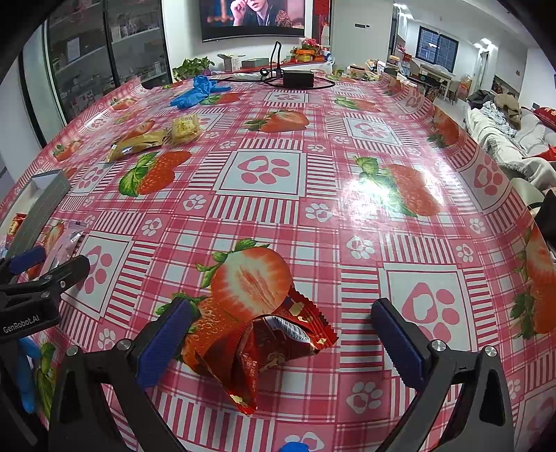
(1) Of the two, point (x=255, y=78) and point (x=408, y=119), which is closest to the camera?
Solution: point (x=408, y=119)
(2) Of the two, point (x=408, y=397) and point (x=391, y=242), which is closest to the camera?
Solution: point (x=408, y=397)
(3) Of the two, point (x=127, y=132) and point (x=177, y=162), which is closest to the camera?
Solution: point (x=177, y=162)
